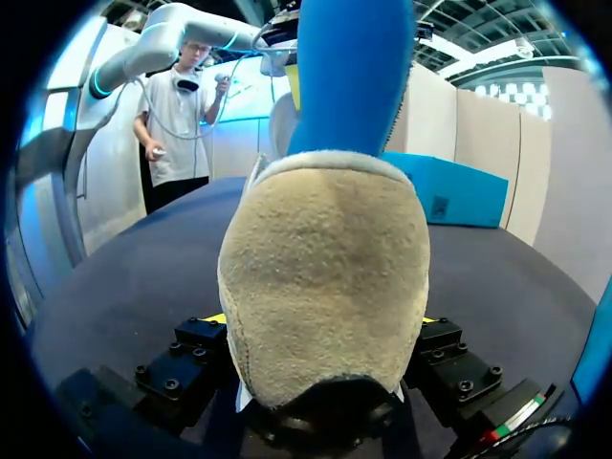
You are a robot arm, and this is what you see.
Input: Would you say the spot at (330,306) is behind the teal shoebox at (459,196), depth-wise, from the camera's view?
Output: Nope.
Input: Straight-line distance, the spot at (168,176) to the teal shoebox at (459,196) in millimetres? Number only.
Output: 1190
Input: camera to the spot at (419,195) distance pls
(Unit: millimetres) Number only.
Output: 395
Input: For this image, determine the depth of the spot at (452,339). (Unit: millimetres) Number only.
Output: 64
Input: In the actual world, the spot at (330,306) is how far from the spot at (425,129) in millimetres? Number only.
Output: 1949
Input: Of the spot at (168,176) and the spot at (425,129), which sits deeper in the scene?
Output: spot at (425,129)
